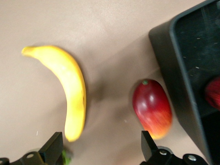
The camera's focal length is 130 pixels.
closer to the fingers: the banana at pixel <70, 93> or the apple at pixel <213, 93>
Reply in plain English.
I'd say the banana.
